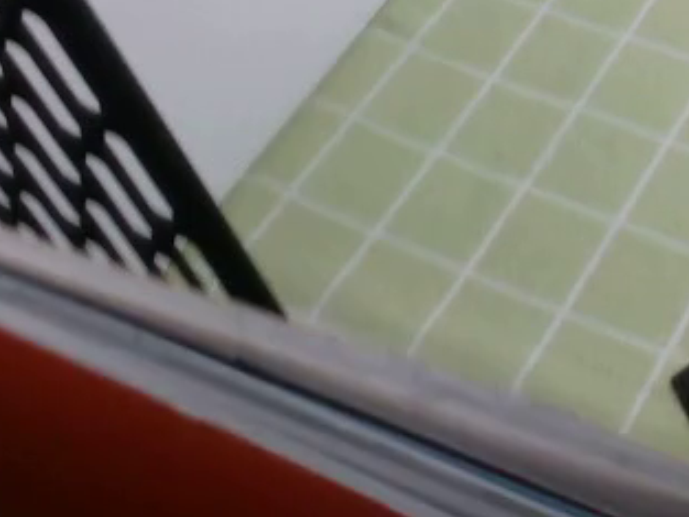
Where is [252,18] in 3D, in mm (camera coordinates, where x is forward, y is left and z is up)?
(524, 36, 95)

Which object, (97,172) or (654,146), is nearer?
(97,172)

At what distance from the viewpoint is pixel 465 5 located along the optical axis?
651 mm

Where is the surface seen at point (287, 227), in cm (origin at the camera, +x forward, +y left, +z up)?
(56.9, 2.4, 1.3)

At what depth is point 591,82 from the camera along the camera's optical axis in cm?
61.0

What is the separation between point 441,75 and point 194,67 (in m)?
0.158

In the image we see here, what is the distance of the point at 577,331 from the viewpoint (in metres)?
0.520

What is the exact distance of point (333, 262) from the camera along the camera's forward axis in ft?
1.821

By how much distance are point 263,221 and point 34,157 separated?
263mm

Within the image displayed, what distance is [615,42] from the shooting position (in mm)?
624

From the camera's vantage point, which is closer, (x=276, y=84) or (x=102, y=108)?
(x=102, y=108)

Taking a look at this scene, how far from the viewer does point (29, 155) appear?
33.7cm

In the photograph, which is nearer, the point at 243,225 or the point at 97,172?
the point at 97,172

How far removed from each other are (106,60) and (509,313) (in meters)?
0.300

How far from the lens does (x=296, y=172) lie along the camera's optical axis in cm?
59.0

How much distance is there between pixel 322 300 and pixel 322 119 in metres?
0.105

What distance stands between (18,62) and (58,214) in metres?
0.048

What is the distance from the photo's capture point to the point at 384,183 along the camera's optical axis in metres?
0.581

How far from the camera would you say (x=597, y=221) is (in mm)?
555

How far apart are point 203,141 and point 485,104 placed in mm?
146

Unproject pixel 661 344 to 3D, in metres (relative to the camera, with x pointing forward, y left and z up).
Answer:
(0.512, -0.121, -0.033)
